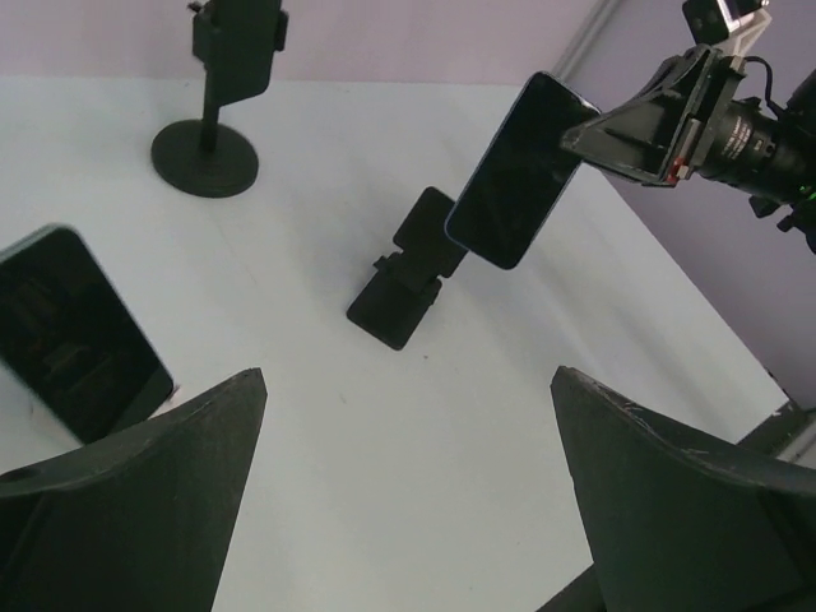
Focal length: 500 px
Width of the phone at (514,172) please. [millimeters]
About 69 mm.
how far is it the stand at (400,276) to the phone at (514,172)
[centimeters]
About 15.4 cm.
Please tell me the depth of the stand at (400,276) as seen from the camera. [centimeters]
About 49.2 cm.
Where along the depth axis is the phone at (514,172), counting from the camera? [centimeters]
About 39.3 cm.
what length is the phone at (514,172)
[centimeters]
About 14.1 cm.
